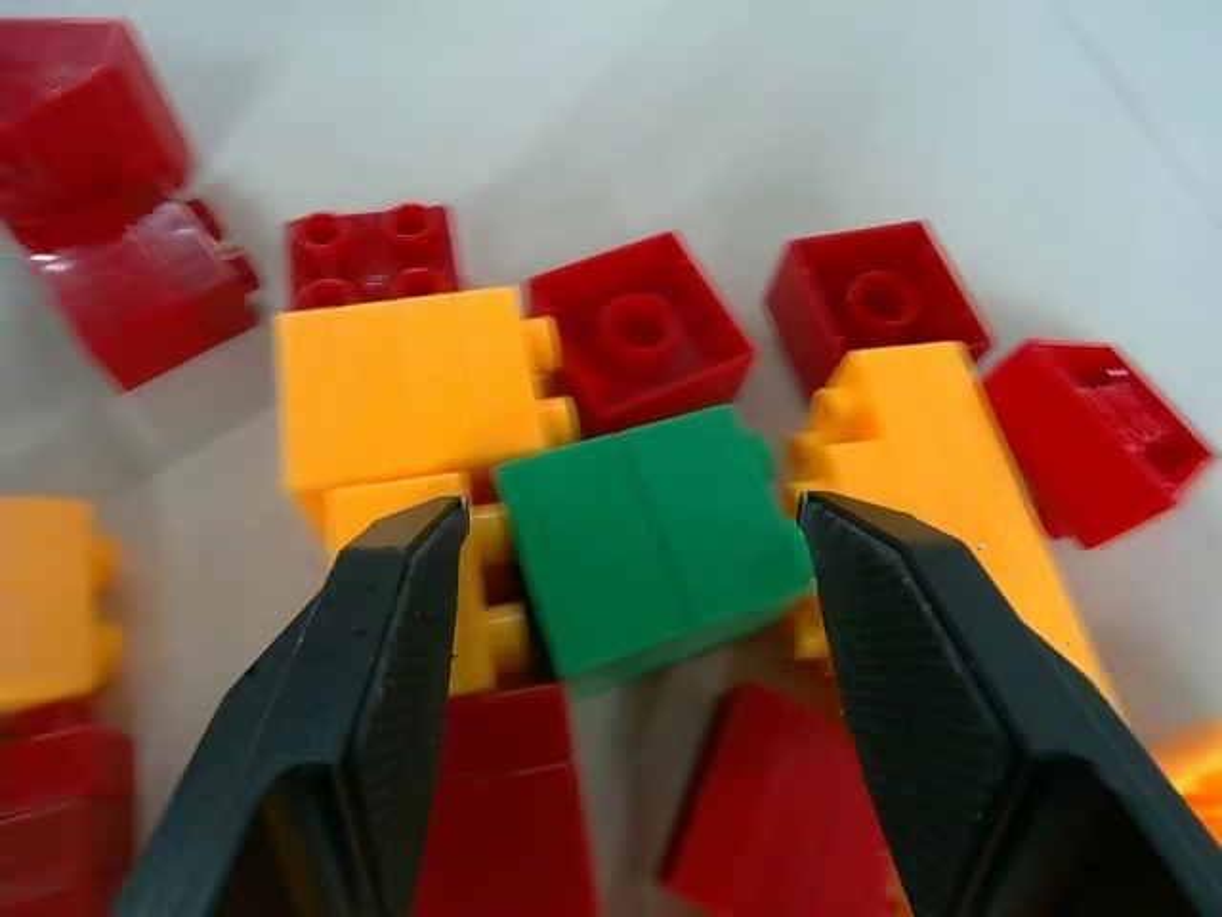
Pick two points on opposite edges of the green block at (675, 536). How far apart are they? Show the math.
Real span ≈ 3.9 cm
Opposite edges: (528, 585), (778, 502)
Span in pixels = √((778 - 528)² + (585 - 502)²) = 263 px
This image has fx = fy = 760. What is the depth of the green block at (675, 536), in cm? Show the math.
Depth = focal length · real span / span in pixels = 760 · 3.9 / 263 = 11.3 cm
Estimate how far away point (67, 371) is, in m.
0.14
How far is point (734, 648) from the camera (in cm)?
12.4
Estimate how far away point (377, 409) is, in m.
0.11
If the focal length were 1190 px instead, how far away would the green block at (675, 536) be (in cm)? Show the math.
Depth = focal length · real span / span in pixels = 1190 · 3.9 / 263 = 17.6 cm
